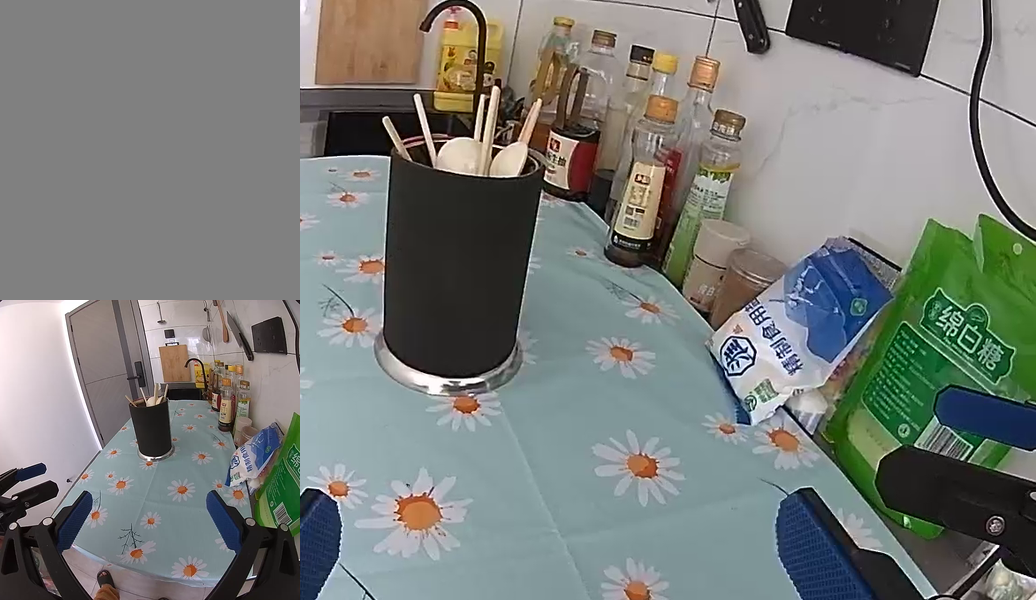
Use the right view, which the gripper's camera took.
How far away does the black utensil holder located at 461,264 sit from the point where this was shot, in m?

0.331 m

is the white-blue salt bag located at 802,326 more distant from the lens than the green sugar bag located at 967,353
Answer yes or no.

yes

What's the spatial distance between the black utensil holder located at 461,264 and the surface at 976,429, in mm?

307 mm

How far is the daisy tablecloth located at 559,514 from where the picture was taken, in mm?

307 mm

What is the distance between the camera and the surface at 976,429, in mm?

212 mm

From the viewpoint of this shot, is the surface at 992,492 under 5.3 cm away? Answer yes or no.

no

